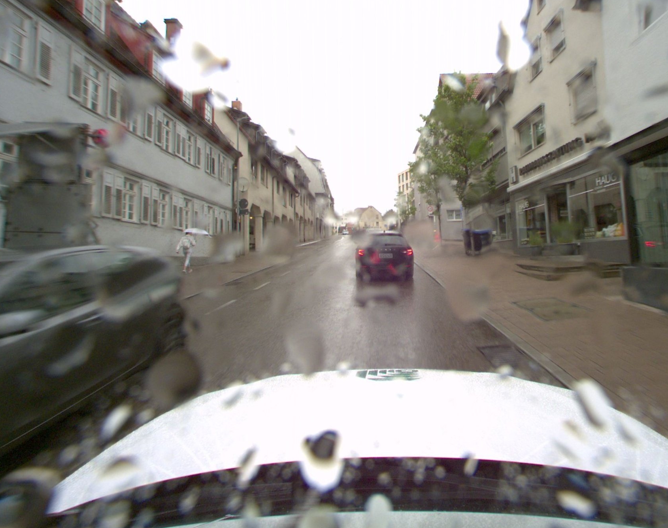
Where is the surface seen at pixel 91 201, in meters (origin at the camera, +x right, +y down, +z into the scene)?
(-4.20, -1.11, 7.25)

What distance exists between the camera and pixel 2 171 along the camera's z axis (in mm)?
9111

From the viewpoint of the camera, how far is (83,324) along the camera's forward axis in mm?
3358

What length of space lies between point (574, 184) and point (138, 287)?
13.5 meters

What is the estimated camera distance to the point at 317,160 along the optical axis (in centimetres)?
6369

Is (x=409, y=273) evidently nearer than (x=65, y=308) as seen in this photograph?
No

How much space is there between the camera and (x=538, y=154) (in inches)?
553

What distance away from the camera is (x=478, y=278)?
10.6m

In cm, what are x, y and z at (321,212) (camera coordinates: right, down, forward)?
(-176, -852, 6402)

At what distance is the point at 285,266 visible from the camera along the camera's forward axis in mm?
18207

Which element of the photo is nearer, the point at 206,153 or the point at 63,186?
the point at 63,186

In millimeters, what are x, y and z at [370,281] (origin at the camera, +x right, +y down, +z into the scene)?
(1087, 468, 10883)

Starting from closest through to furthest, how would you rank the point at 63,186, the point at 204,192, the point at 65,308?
the point at 65,308
the point at 63,186
the point at 204,192

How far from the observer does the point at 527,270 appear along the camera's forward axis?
1103 cm

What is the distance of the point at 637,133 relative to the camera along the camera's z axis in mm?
5234

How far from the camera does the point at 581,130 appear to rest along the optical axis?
11.1m

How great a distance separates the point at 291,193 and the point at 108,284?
1528 inches

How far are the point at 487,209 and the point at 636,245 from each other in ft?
65.2

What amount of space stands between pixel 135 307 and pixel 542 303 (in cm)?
630

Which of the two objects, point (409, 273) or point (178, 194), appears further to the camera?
point (178, 194)

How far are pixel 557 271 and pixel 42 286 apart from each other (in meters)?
10.4

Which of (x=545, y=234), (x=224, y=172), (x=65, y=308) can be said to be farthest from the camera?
(x=224, y=172)

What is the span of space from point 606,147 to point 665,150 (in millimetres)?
871
